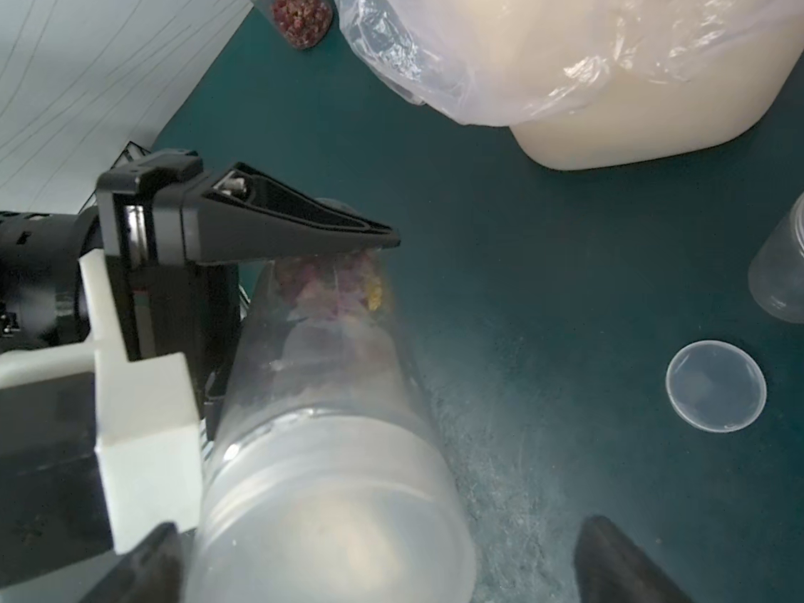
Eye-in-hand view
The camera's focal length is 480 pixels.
Q1. Suppose a caption reads 'the tall jar at 326,393 appears on the right side of the loose lid at 716,385'. Is the caption in error?
A1. yes

Q2. If the tall jar at 326,393 had been mistakenly moved to exactly where the loose lid at 716,385 is, which way would it need to go back in the image, left or right?
A2. left

